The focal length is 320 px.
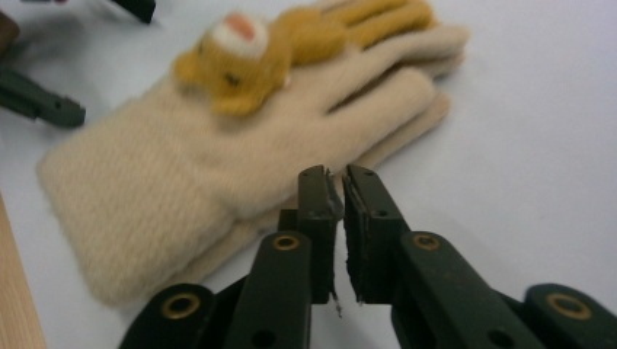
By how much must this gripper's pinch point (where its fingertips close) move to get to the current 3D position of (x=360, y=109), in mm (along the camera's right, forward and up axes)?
(14, 23, 36)

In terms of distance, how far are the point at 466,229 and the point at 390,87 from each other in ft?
0.226

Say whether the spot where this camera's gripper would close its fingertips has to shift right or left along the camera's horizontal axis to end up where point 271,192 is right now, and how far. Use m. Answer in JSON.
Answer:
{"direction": "left", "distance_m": 0.022}

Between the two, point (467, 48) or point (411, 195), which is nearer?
point (411, 195)

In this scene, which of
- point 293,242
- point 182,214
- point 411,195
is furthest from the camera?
point 411,195

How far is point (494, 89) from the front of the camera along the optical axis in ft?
0.538

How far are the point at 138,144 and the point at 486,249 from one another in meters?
0.154

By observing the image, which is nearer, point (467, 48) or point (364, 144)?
point (364, 144)

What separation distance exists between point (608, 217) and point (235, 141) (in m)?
0.156

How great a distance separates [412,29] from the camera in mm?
162

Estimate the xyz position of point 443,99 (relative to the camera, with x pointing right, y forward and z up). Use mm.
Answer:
(67, 156, 38)

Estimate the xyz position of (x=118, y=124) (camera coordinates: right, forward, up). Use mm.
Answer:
(-88, 146, 24)

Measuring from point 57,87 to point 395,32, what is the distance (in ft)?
0.702

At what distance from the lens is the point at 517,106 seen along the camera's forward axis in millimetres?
157

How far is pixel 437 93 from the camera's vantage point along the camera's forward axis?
15.6 centimetres

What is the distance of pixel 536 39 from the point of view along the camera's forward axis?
0.580ft

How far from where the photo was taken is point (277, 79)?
0.441ft

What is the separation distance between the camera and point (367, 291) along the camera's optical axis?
7.9cm

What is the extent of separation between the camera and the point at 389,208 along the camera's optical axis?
0.259ft

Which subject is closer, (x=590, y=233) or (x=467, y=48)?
(x=590, y=233)

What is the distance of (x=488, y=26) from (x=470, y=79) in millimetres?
45

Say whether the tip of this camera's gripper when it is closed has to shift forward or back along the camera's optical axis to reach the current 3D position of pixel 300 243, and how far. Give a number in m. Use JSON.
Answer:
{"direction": "back", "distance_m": 0.042}

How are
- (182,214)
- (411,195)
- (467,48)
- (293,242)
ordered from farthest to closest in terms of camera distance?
(467,48) → (411,195) → (182,214) → (293,242)

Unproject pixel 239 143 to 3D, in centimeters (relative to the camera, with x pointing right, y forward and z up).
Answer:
(-2.8, 13.1, 1.3)

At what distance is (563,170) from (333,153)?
0.105 metres

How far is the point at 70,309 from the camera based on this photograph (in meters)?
0.138

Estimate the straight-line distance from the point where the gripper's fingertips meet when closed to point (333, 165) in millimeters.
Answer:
15
